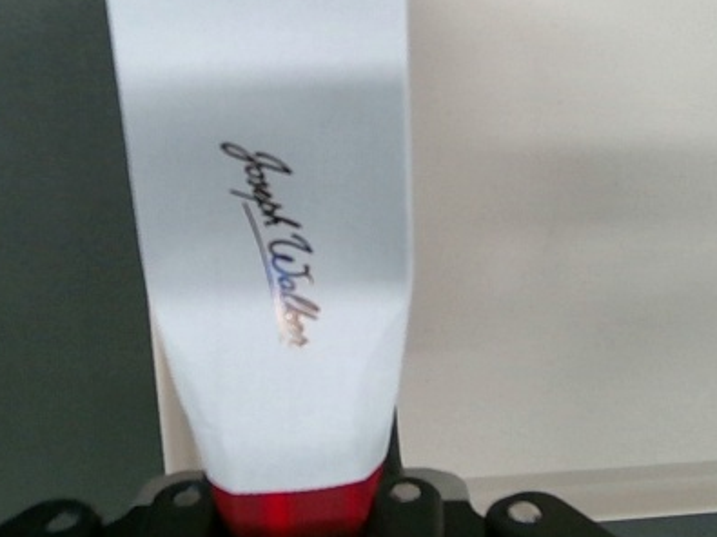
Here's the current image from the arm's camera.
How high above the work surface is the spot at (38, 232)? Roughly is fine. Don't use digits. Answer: zero centimetres
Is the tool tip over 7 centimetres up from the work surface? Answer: yes
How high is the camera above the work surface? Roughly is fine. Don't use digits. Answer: twenty-five centimetres
